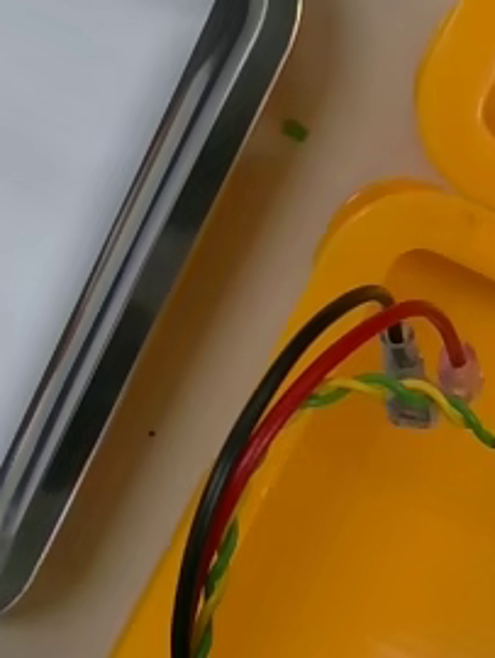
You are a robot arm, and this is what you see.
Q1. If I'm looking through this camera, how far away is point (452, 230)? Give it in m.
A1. about 0.234 meters

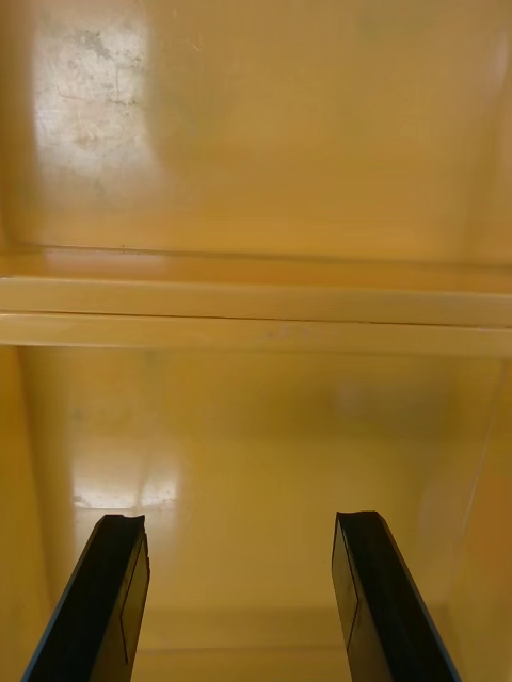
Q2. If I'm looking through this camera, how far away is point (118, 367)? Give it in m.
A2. about 0.253 meters

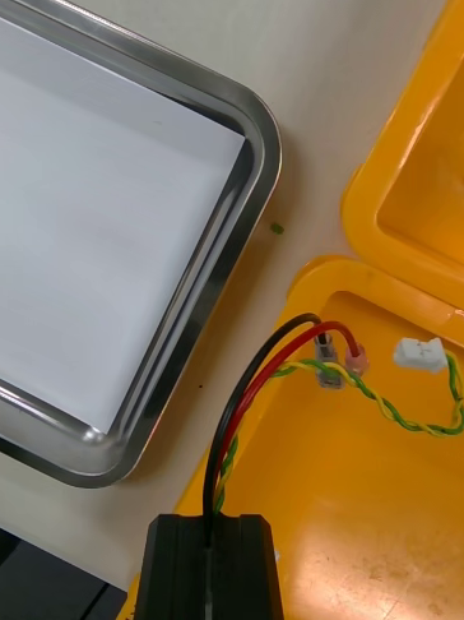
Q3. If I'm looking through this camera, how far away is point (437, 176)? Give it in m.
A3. about 0.281 meters

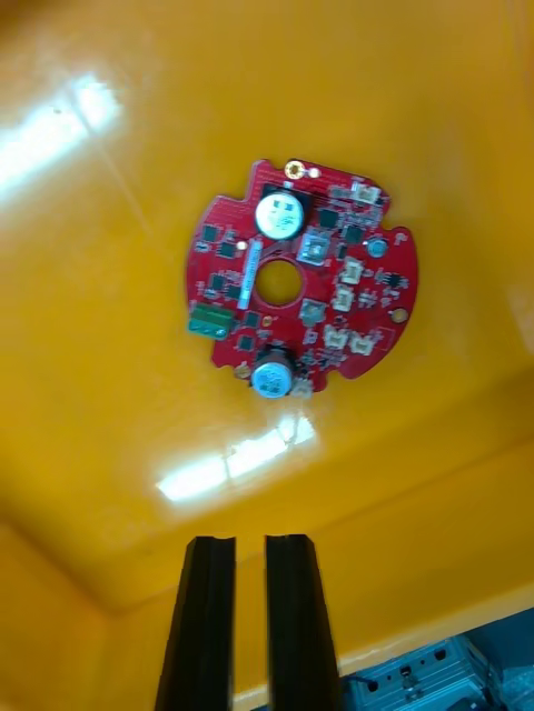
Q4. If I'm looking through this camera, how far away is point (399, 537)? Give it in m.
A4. about 0.220 meters

